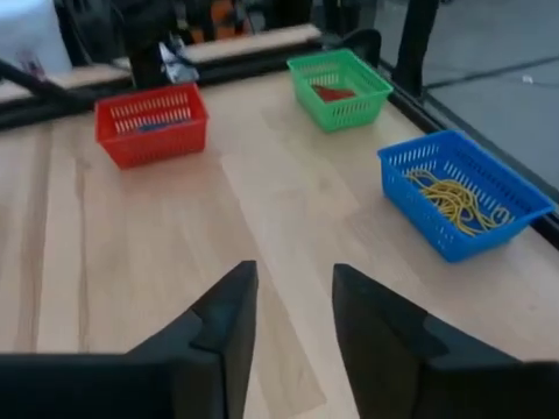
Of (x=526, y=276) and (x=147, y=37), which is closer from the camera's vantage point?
(x=526, y=276)

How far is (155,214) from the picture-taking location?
0.461 m

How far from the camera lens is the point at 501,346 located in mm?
343

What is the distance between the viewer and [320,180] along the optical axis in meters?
0.500

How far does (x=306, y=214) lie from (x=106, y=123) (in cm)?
32.9

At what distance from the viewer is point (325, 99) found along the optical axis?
62.9cm

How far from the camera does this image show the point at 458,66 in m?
2.559

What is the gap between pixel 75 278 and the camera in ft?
1.296

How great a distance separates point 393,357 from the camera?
0.069 m

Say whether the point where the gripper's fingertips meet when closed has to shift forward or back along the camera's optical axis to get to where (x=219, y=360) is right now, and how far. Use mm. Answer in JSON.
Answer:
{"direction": "back", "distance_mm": 54}

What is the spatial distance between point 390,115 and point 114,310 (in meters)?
0.484

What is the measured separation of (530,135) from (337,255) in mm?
2045

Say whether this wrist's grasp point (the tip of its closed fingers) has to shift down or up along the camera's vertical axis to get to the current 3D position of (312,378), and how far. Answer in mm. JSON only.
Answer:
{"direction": "down", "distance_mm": 126}

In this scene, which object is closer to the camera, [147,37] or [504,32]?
[147,37]

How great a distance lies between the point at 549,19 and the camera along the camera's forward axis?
3.066m

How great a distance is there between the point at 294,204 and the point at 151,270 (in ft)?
0.608

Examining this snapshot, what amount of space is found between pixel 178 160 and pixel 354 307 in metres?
0.488

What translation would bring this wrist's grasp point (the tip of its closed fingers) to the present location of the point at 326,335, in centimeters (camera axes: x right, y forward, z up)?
(3.8, 24.1, -9.8)

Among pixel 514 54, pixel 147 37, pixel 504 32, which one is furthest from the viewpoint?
pixel 504 32

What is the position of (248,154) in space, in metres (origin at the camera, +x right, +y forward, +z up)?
(-0.045, 0.543, 0.079)

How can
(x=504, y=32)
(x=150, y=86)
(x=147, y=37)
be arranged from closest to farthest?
(x=147, y=37) → (x=150, y=86) → (x=504, y=32)

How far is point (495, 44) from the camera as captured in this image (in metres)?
2.792

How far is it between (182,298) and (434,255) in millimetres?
272

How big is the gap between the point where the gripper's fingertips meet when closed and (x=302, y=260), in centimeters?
30.4

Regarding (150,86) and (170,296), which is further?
(150,86)

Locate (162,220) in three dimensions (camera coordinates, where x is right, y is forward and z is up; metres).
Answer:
(-0.143, 0.454, -0.014)

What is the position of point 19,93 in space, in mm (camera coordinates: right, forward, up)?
(-469, 653, 209)
